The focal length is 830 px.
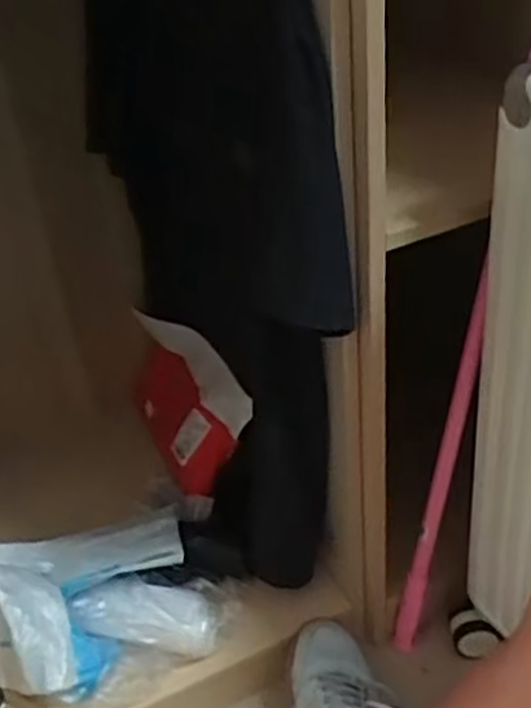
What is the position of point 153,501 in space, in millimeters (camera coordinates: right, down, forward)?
(-153, 201, 1138)

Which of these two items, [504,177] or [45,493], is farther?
[45,493]

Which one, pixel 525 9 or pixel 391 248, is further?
pixel 525 9

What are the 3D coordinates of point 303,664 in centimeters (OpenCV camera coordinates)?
(4.0, 32.3, 86.8)

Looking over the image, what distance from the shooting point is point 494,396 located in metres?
0.78

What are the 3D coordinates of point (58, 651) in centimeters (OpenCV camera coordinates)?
(-21.8, 31.3, 87.8)

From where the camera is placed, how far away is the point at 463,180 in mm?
688

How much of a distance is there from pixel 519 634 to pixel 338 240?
346 mm

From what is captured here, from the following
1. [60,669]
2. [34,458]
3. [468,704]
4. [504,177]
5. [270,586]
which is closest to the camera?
[468,704]

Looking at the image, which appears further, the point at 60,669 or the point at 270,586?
the point at 270,586

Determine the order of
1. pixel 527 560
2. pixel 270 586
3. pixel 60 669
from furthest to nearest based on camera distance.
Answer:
pixel 270 586
pixel 60 669
pixel 527 560

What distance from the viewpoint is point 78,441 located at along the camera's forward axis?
4.251 ft

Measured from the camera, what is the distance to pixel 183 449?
1090 millimetres

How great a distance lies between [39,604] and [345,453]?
0.37 meters

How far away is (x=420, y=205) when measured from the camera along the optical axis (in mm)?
705

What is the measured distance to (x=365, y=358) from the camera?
0.78 metres

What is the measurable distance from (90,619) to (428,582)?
14.83 inches

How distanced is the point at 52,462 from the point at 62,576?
0.36m

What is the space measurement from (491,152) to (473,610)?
532 millimetres

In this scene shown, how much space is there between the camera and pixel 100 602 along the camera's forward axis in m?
0.93

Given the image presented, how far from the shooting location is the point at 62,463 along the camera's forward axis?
130.0 centimetres

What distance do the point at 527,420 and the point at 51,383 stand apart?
76.3 cm

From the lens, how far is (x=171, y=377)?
1161 millimetres
